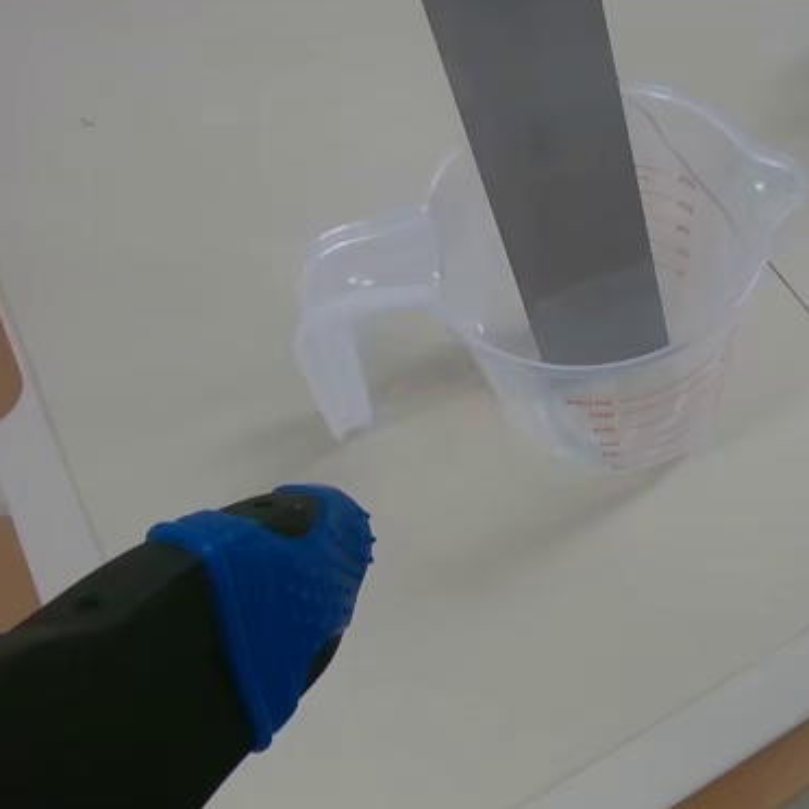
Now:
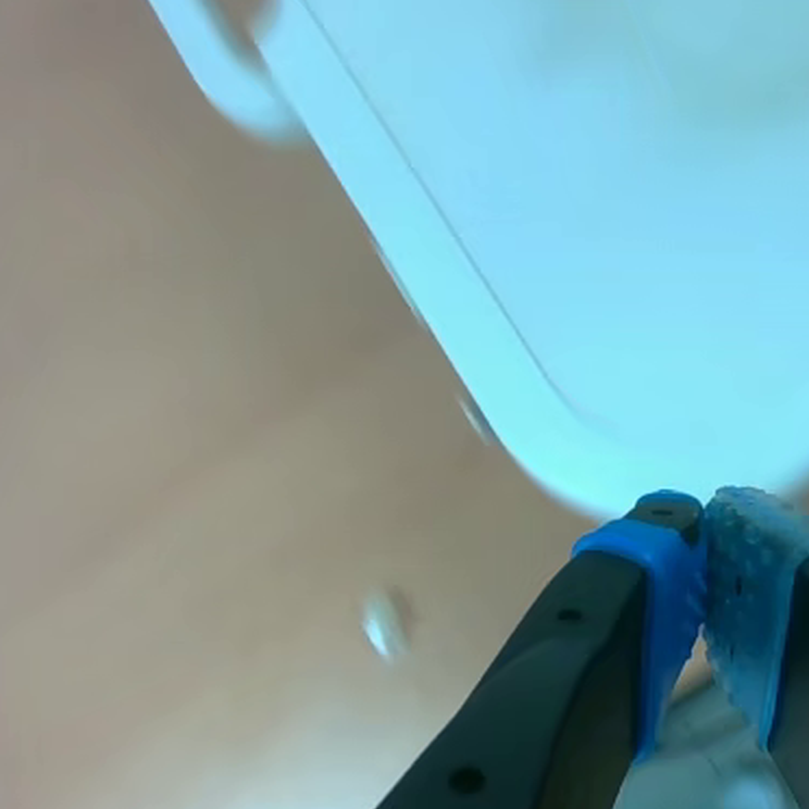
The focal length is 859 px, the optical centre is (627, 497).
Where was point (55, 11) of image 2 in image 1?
out of view
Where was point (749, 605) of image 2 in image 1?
on the gripper
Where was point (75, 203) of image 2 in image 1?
out of view
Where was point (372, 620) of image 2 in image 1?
out of view
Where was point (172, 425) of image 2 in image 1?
out of view
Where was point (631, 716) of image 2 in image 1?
on the gripper
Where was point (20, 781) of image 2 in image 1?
out of view
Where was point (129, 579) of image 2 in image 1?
out of view
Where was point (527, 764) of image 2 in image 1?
on the gripper
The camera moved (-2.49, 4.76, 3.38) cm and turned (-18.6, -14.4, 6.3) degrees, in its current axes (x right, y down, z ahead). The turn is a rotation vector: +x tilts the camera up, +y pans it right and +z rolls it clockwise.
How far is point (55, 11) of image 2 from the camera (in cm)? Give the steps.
In image 1: out of view, so can't triangulate
Estimated depth ≈ 57.5 cm
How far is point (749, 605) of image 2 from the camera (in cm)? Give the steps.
In image 1: it moves with the camera, so can't triangulate
Estimated depth ≈ 11.8 cm
